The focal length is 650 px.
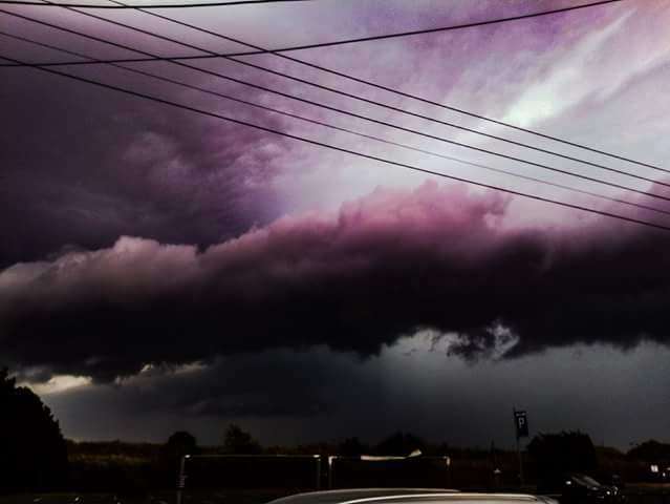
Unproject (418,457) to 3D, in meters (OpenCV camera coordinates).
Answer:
(2.18, 5.33, 16.86)

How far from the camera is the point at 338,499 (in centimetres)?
398

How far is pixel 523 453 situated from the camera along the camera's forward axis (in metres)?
50.8

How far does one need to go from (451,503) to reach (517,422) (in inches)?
1181

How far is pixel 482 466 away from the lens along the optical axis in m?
36.2

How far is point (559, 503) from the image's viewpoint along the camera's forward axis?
14.0 feet

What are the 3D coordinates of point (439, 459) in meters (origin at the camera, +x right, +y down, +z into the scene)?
(2.81, 5.55, 17.41)

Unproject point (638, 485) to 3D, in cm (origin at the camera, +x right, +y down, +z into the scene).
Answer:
(2294, 1766, 4912)

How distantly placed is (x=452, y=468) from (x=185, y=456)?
2121 centimetres

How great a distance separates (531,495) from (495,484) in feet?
80.0

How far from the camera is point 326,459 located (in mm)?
16250

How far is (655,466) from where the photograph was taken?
52000 millimetres

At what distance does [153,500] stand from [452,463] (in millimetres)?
15061

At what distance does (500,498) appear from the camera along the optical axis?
3945 millimetres

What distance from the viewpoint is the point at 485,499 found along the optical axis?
12.9ft

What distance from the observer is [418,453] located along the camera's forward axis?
1784 cm

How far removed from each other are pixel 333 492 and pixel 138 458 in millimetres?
49250

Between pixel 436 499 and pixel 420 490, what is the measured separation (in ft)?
1.37
